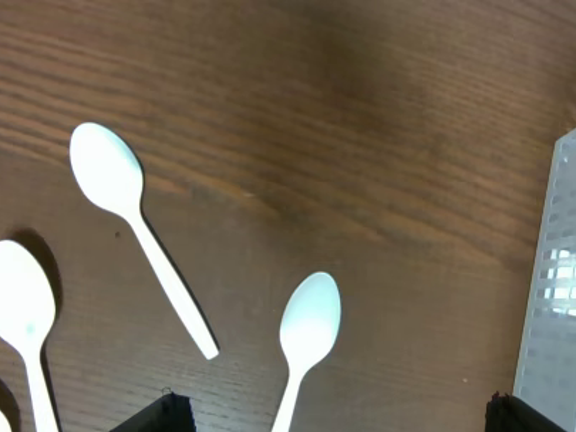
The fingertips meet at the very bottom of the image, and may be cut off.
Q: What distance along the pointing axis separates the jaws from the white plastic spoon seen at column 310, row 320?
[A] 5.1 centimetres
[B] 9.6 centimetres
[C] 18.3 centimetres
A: [C]
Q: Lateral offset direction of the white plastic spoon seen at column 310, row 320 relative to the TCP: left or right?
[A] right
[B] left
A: [B]
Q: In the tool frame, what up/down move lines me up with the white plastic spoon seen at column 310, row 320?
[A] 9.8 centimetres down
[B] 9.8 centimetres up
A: [A]
